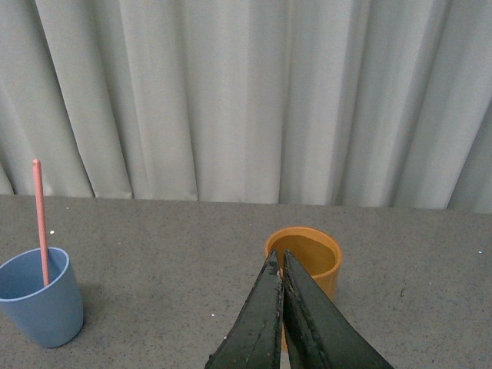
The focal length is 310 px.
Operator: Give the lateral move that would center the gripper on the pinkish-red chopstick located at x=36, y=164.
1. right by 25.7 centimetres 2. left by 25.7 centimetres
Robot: 2
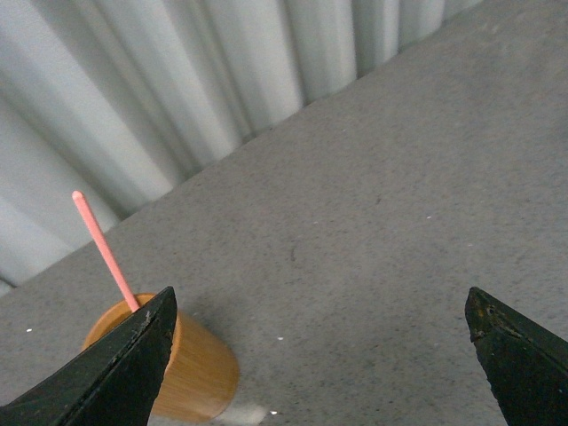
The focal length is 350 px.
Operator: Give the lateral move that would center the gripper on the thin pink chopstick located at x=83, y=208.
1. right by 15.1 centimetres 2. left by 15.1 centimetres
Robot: 2
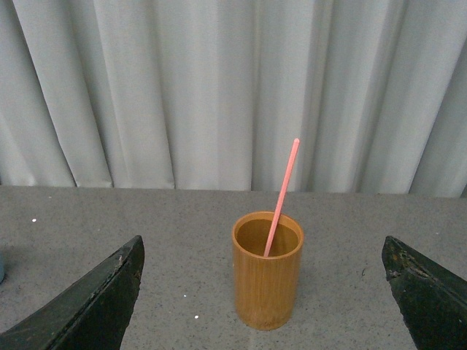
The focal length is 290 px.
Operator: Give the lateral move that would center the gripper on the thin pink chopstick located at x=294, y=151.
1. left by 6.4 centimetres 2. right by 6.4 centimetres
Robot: 2
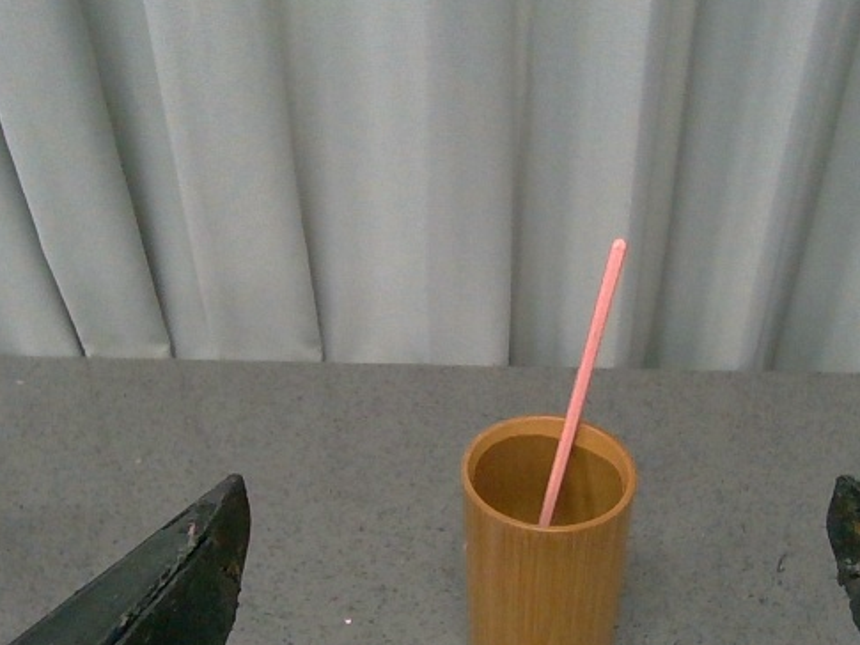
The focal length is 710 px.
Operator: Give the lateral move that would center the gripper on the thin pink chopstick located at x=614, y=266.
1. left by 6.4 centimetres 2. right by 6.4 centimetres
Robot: 2
